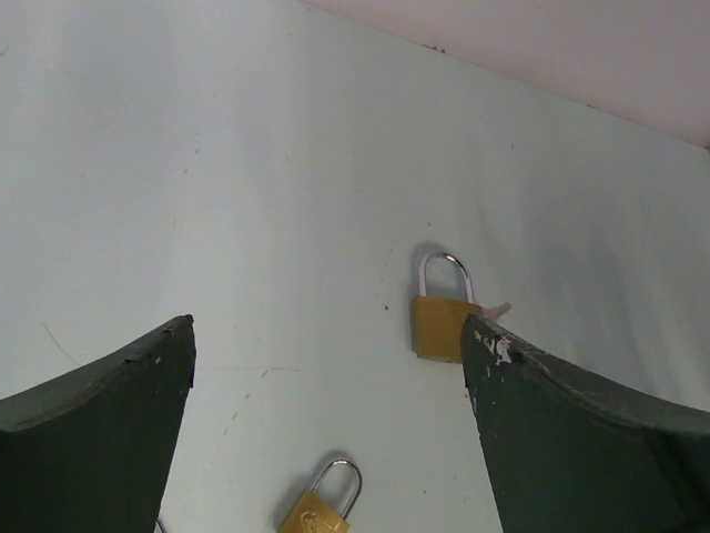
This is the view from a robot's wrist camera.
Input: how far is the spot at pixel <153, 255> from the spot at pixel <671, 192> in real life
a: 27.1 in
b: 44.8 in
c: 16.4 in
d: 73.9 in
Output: a: 27.1 in
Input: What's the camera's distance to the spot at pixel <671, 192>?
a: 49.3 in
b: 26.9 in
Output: b: 26.9 in
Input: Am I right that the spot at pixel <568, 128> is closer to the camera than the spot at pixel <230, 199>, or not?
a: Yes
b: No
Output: b: No
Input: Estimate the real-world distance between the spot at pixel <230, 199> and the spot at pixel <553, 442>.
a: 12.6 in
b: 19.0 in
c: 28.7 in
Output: a: 12.6 in
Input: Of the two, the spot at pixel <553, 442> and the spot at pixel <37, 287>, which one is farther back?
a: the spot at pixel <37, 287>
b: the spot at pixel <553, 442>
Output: a: the spot at pixel <37, 287>
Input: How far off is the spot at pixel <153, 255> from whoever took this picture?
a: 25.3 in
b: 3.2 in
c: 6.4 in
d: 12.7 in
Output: d: 12.7 in
